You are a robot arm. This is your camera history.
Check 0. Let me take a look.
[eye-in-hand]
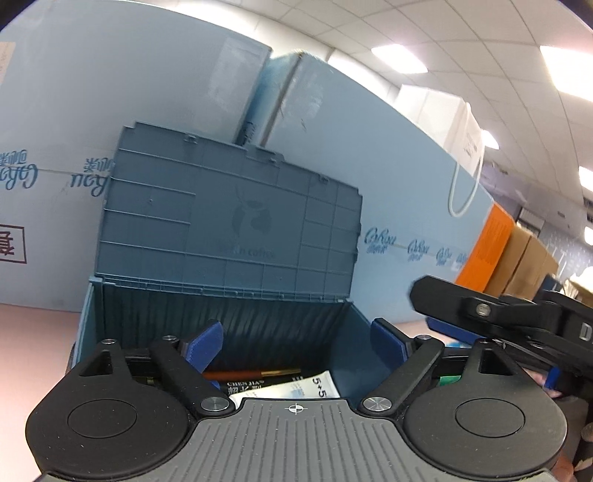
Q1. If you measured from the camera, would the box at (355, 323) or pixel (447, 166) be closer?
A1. box at (355, 323)

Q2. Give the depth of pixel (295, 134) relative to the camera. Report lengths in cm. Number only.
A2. 19.8

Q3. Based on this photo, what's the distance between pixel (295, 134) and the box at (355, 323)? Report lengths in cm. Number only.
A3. 16.2

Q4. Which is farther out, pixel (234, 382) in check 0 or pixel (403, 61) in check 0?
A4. pixel (403, 61) in check 0

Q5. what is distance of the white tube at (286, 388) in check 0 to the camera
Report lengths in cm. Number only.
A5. 20.8

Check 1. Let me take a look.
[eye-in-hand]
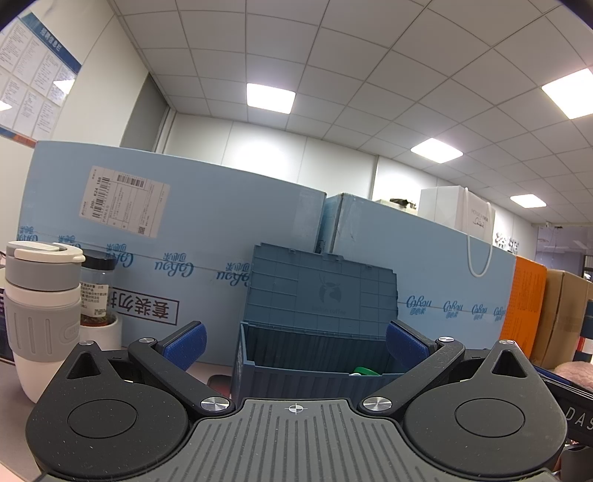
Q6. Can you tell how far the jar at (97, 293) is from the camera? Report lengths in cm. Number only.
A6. 24.9

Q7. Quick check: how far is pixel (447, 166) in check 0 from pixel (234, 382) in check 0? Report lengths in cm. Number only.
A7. 34.0

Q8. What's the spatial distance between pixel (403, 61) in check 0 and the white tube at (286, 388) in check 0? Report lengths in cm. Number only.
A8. 389.3

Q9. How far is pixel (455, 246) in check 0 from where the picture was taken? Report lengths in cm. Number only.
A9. 40.7

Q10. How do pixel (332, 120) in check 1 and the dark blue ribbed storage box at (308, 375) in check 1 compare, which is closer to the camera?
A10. dark blue ribbed storage box at (308, 375) in check 1

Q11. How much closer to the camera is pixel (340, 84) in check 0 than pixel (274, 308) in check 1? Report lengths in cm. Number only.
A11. 11.8

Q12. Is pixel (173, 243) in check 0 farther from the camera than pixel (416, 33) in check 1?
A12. No

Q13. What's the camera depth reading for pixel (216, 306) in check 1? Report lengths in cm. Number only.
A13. 35.6

